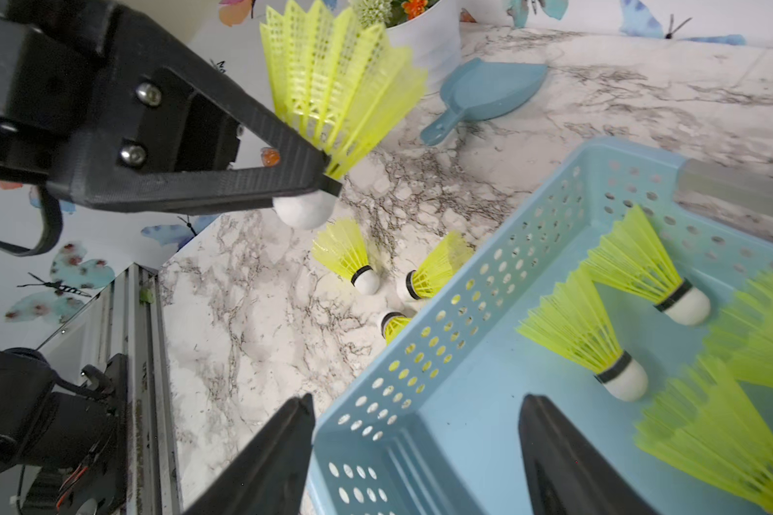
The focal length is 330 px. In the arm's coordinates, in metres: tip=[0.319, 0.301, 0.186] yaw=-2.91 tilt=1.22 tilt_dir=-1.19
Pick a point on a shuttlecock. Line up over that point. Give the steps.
Shuttlecock: pixel (631, 262)
Where the gripper would land: (504, 491)
Error right in the image ≈ 0.115 m
Error up in the image ≈ 0.112 m
Image right, in the arm's axes = (cos(yaw), sin(yaw)) = (cos(-2.91), sin(-2.91)) = (-0.973, -0.230)
Image up, in the arm's axes = (-sin(yaw), cos(yaw)) = (0.230, -0.973)
Move = error right × image right + error up × image up = 0.115 × (-0.973, -0.230) + 0.112 × (0.230, -0.973) = (-0.086, -0.135) m
Goal = tip + move = (0.319, 0.301) + (-0.086, -0.135) = (0.233, 0.166) m
Length of the move = √((-0.086)² + (-0.135)²) = 0.160 m
Lined up to begin with (within 0.02 m)? 0.160 ≥ 0.02, so no
